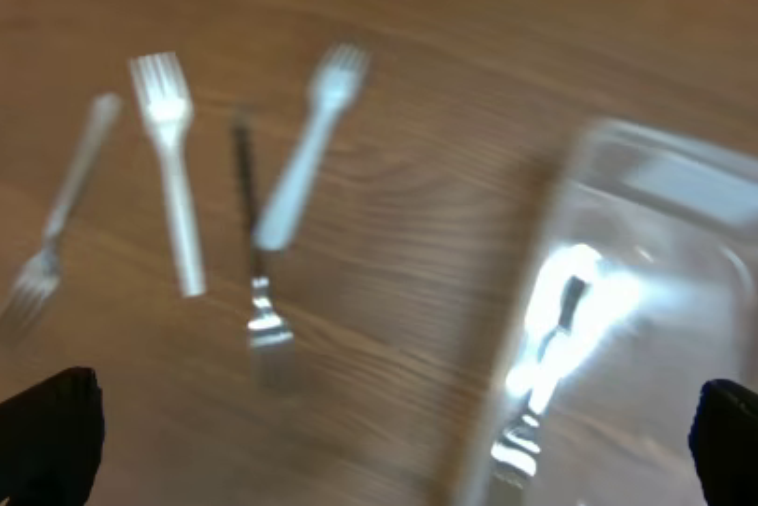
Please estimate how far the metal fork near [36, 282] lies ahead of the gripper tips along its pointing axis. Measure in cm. 26.3 cm.
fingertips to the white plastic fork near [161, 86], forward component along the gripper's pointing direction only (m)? 0.353 m.
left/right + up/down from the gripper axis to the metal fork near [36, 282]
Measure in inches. Left by 9.7 in and down by 6.5 in.
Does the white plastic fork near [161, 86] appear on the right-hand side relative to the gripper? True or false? False.
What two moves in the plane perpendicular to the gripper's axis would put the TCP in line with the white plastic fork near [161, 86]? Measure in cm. Left by 17.4 cm and down by 5.7 cm.
